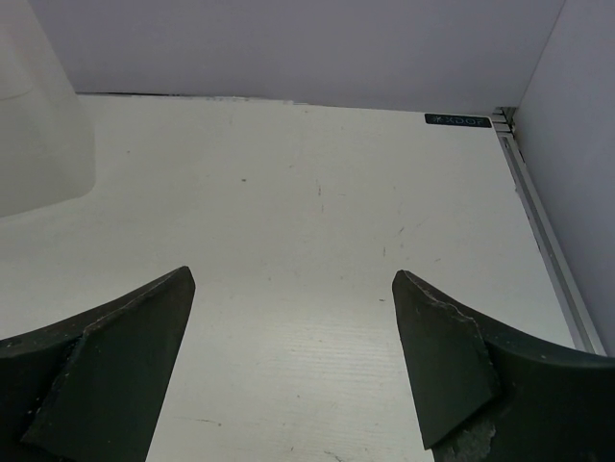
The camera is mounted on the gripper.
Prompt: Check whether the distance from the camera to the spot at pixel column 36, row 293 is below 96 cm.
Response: Yes.

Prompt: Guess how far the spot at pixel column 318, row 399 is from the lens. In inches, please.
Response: 13.5 in.

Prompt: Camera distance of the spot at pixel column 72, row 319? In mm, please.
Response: 94 mm.

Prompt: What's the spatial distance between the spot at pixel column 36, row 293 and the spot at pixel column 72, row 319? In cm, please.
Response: 41.7 cm.

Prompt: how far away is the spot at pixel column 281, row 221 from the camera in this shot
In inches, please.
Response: 19.4 in.

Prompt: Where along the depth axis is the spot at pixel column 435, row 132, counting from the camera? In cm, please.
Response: 62.1 cm.

